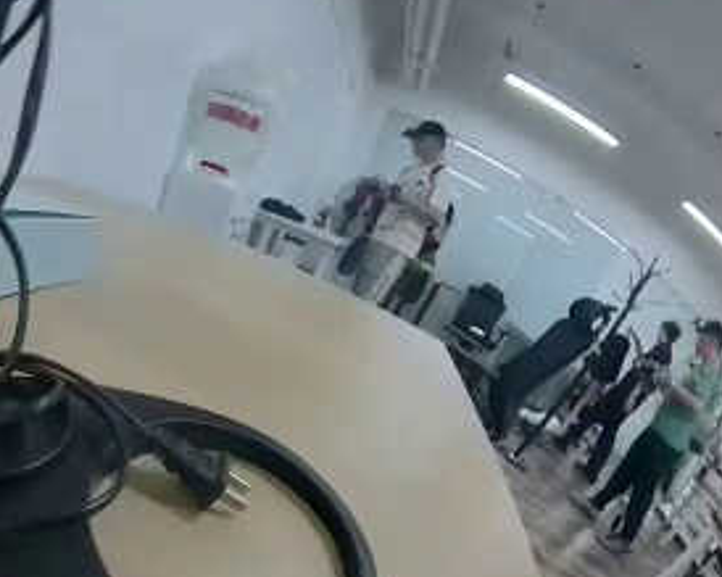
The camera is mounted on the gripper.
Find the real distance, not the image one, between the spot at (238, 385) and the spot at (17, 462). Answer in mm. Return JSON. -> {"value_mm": 185}
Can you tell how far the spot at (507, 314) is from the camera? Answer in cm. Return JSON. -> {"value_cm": 483.3}
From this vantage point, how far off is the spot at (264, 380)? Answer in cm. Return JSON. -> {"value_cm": 30.3}
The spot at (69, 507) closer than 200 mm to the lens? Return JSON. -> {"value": true}
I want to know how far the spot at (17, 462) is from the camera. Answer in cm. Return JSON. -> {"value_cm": 9.2}
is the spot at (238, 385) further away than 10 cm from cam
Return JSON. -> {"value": true}
